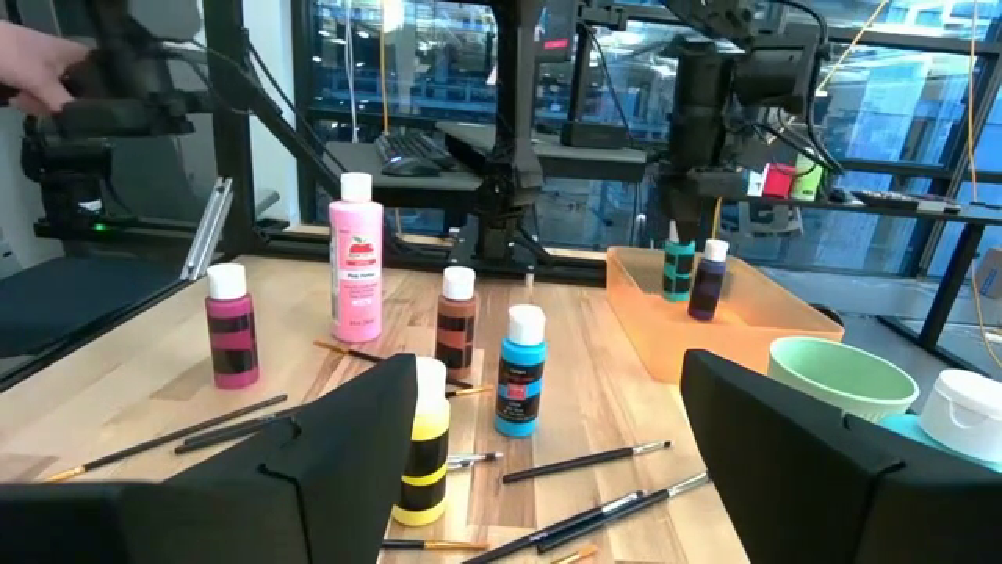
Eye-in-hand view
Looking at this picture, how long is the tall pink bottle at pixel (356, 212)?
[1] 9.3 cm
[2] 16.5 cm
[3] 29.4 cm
[2]
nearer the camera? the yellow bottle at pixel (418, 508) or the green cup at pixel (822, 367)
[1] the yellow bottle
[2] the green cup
[1]
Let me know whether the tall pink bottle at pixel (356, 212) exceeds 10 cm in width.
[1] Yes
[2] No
[2]
